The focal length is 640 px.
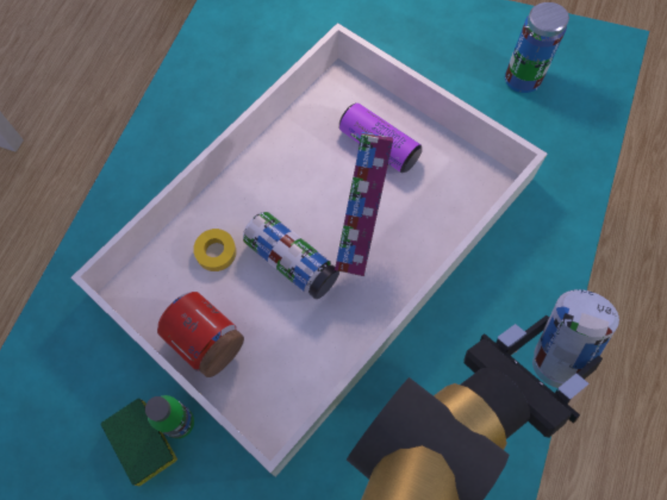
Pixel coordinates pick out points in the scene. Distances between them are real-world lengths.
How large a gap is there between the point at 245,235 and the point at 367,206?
0.191m

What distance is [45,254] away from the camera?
200.3 cm

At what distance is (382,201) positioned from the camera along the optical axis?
102.9cm

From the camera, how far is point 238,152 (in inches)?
41.77

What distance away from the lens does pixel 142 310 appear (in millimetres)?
959

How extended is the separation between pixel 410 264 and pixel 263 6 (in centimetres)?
57.7

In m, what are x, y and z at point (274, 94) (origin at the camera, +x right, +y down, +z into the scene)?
(-0.096, -0.252, 1.036)

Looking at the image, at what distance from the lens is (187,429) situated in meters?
0.871

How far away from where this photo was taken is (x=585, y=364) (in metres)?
0.746

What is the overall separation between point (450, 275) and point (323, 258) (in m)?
0.197

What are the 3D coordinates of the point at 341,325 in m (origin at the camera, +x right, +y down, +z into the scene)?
(0.010, 0.111, 0.950)

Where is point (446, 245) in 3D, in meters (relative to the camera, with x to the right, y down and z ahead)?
(0.169, -0.006, 0.999)

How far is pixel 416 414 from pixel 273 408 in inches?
12.83

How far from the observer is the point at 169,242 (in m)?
1.003

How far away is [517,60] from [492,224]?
0.888ft

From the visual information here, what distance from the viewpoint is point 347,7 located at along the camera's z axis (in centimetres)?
118.9

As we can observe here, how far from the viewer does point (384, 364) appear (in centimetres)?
93.1

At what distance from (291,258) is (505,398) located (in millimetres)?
372
